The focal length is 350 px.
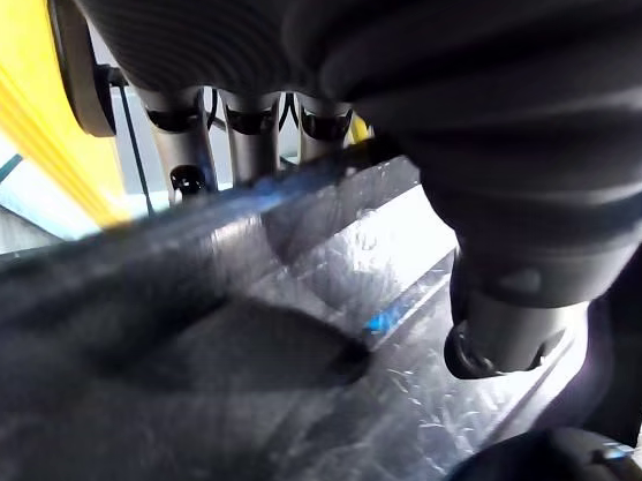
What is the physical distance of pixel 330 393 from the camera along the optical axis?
0.460 ft

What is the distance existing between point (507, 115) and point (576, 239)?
0.027m

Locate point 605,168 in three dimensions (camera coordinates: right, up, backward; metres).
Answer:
(0.042, 0.010, -0.050)

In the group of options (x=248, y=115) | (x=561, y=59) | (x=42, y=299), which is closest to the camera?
(x=561, y=59)

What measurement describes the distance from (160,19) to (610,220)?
0.085 m

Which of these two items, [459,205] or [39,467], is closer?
[459,205]

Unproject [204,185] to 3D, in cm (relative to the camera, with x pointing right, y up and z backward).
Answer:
(-4.6, 2.2, -14.0)

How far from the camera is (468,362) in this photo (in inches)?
4.36

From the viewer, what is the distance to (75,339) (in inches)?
5.12

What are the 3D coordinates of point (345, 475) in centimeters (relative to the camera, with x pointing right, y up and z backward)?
(0.9, -9.2, -13.3)

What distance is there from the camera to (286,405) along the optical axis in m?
0.131

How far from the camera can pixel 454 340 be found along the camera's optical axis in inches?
4.37

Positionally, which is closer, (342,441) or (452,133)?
(452,133)

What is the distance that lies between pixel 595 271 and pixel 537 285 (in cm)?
1.1

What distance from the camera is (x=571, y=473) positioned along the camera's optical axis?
7.3 cm

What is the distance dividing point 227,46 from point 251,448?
0.408 ft

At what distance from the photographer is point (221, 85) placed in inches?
3.21

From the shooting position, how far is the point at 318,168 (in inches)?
4.88

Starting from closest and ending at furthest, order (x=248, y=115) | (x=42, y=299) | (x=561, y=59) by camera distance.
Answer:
(x=561, y=59) < (x=42, y=299) < (x=248, y=115)

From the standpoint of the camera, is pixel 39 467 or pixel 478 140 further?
pixel 39 467

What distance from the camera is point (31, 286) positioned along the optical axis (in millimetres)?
87

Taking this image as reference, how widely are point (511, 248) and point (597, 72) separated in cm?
3.4

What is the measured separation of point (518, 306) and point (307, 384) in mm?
87
